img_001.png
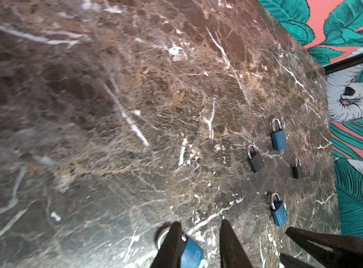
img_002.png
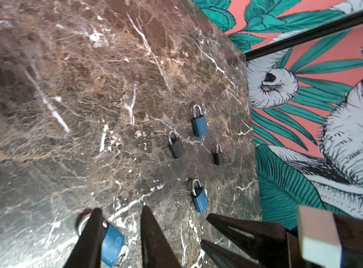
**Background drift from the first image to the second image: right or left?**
left

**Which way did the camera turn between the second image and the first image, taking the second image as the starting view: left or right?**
left

